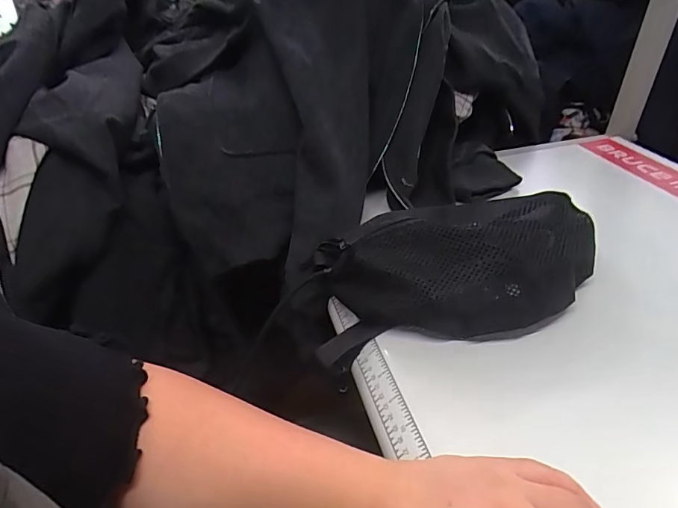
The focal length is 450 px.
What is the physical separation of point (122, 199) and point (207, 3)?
298 mm

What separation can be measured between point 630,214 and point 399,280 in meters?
0.329

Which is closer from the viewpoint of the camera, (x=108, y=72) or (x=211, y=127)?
(x=211, y=127)

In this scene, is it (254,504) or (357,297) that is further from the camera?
(357,297)

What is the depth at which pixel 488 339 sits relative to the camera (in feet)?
1.278

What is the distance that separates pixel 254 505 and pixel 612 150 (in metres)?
0.689

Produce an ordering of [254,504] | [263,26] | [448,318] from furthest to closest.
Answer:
[263,26], [448,318], [254,504]

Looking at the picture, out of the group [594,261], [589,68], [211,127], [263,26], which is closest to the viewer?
[594,261]

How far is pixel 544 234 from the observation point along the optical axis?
0.397 meters

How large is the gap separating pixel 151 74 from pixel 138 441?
1.649ft

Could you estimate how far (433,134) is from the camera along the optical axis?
23.18 inches

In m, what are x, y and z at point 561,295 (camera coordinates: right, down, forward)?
(0.192, 0.036, 0.390)

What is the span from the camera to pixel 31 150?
51.5cm

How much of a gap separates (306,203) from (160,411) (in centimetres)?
27.6

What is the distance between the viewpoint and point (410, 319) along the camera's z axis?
0.389m

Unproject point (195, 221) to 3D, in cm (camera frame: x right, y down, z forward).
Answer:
(-16.5, -3.7, 51.8)

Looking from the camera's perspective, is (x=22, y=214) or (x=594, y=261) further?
(x=22, y=214)

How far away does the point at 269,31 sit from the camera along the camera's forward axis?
564mm

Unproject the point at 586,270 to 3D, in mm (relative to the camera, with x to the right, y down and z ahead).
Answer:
(230, 16, 421)

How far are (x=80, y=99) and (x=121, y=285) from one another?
225 millimetres

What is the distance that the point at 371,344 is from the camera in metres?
0.400

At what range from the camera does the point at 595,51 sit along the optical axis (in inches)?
34.01

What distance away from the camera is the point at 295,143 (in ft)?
1.630
